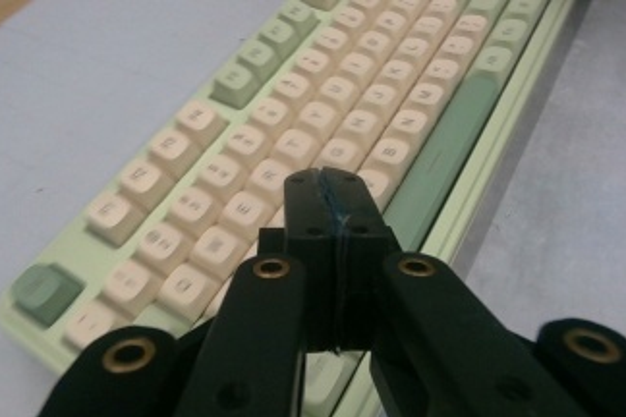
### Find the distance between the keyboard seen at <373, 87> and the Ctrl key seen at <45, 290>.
16.0cm

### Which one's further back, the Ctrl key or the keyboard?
the keyboard

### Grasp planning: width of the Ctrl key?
1.9cm

